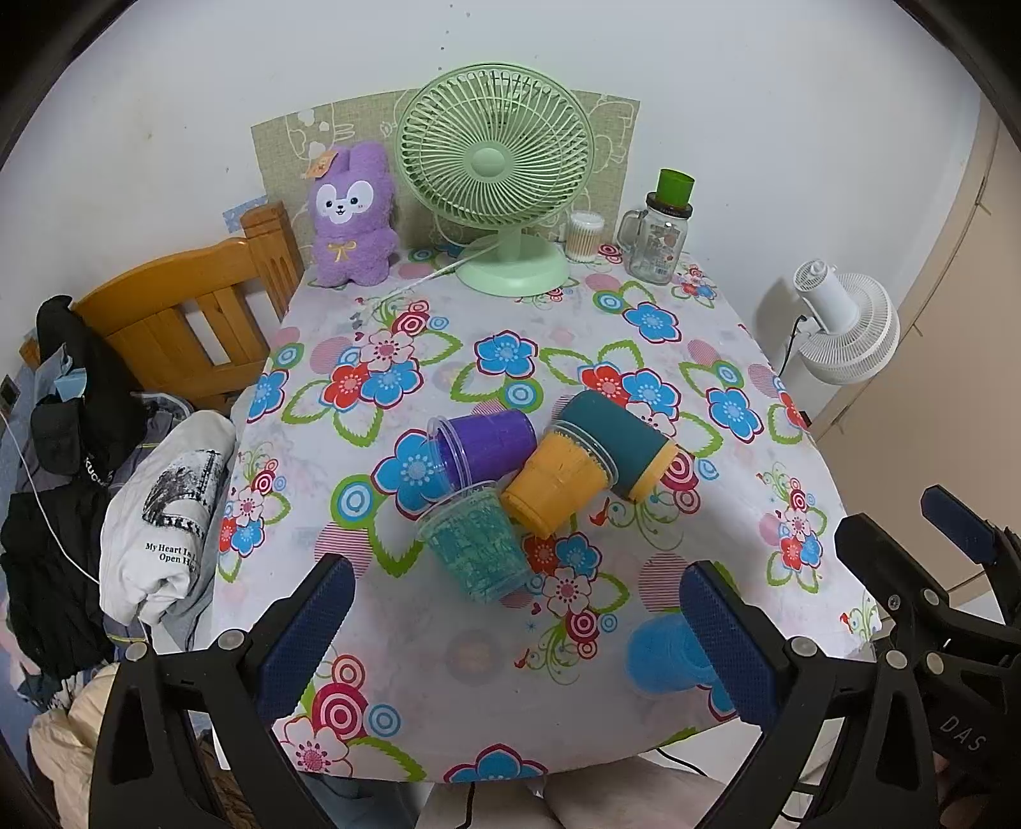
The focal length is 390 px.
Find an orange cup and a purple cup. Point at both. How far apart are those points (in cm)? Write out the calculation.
Orange cup: at (556, 482), depth ≈ 30.6 cm
Purple cup: at (489, 444), depth ≈ 32.1 cm
Difference across the image ≈ 6.1 cm
Depth difference = 32.1 − 30.6 = 1.5 cm
Straight-line distance = √(difference across the image² + depth difference²) = √(6.1² + 1.5²) = 6.3 cm
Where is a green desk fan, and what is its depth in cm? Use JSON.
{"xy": [498, 173], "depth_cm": 33.8}
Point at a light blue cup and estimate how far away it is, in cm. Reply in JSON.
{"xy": [664, 654], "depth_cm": 21.9}
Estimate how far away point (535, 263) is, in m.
0.546
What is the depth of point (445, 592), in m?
0.309
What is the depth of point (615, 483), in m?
0.340
